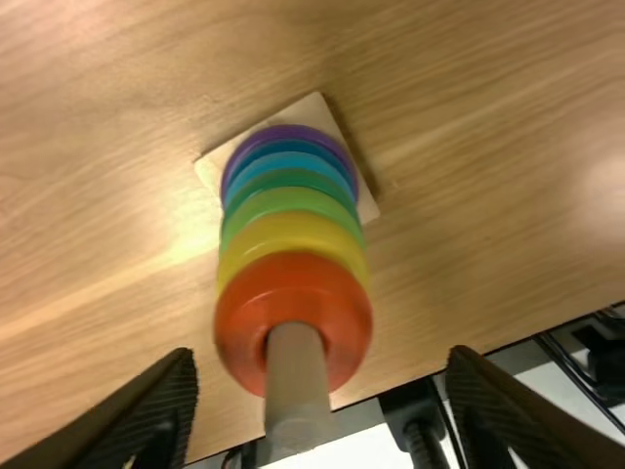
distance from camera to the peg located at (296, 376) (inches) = 3
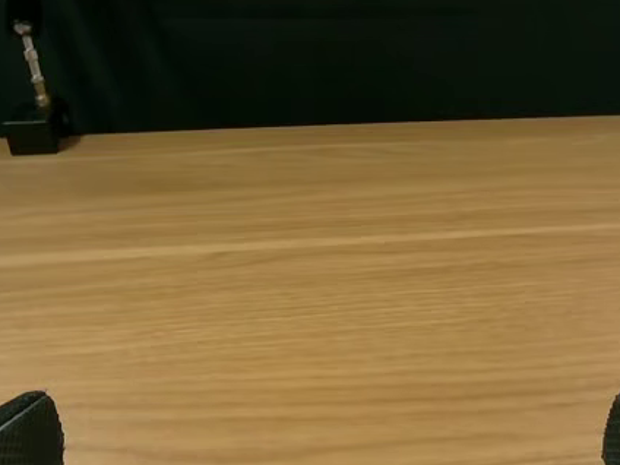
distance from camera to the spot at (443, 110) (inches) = 28
